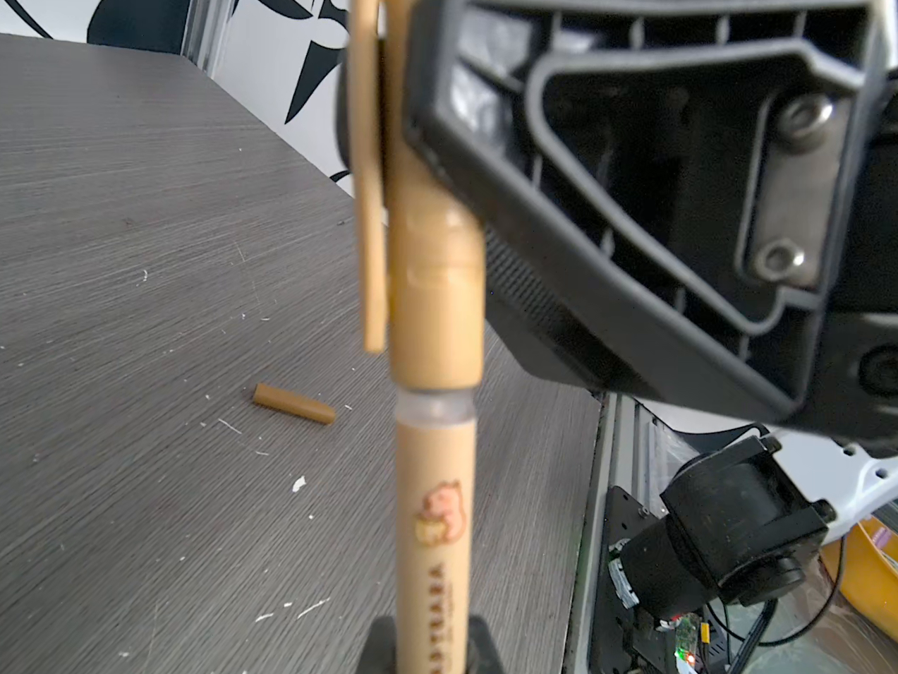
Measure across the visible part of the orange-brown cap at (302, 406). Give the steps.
Real span: about 5.8 cm
Endpoints: (254, 392), (336, 416)
Apparent span = sqrt((336 - 254)^2 + (416 - 392)^2) = 85 px
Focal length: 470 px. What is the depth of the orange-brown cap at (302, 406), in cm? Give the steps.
Distance = focal length * real span / apparent span = 470 * 5.8 / 85 = 32.1 cm
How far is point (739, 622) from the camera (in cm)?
44.2
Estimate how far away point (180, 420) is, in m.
0.290
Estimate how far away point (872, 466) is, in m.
0.286
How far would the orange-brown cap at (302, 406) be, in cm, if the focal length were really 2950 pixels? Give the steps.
Distance = focal length * real span / apparent span = 2950 * 5.8 / 85 = 201.3 cm
